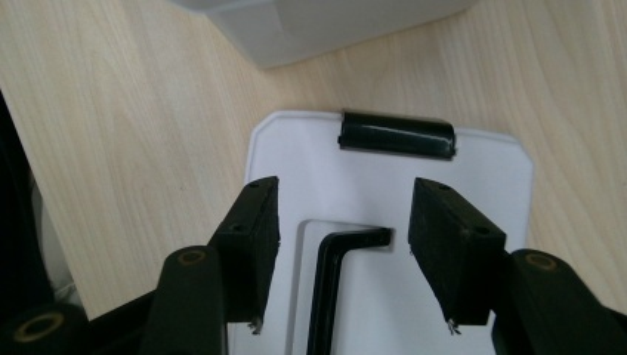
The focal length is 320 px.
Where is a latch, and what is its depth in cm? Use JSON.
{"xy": [397, 135], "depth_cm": 18.9}
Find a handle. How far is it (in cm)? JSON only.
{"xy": [336, 277], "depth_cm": 18.9}
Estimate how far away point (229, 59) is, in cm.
21.4
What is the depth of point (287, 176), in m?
0.194
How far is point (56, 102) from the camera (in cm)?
21.5
